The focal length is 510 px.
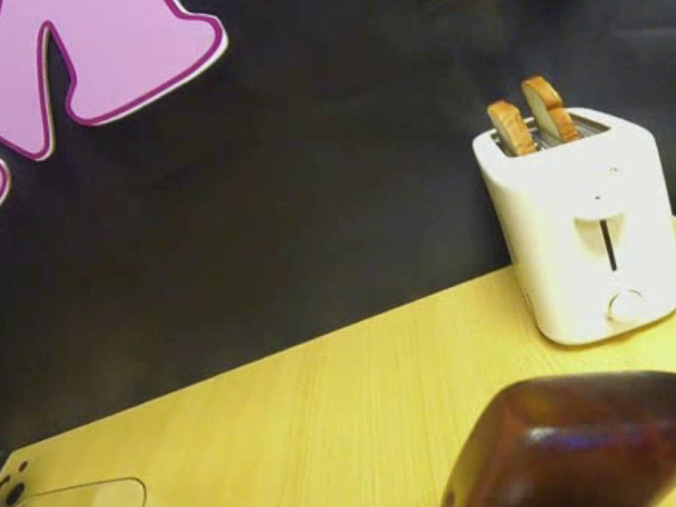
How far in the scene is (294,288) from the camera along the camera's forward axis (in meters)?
0.532

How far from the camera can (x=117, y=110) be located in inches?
15.18

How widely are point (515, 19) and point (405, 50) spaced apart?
106mm

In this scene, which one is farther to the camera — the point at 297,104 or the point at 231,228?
the point at 231,228

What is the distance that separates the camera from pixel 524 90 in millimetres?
402

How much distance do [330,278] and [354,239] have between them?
57mm

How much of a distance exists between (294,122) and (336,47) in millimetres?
83

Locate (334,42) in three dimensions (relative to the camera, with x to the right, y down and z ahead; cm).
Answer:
(-1.3, -20.3, 39.0)

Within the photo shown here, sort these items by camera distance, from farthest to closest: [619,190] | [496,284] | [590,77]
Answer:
[496,284], [590,77], [619,190]

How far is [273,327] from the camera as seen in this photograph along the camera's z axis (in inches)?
22.05

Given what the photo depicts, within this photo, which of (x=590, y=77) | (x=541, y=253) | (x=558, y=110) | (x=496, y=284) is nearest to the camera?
(x=541, y=253)

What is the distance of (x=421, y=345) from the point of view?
1.521 ft

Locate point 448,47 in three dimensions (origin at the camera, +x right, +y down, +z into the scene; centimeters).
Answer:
(8.5, -20.9, 39.8)

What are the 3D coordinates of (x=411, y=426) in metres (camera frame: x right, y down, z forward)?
(0.054, 0.152, 0.362)

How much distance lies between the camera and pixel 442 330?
18.50 inches

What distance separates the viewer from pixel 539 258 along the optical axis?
32.7cm

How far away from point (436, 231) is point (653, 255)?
236 millimetres

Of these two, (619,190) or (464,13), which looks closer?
(619,190)

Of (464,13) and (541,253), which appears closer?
(541,253)

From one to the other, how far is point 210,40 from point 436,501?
42.1cm

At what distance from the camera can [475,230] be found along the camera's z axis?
50.4cm

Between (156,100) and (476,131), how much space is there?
29.4 centimetres

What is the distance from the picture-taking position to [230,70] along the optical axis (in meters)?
0.393
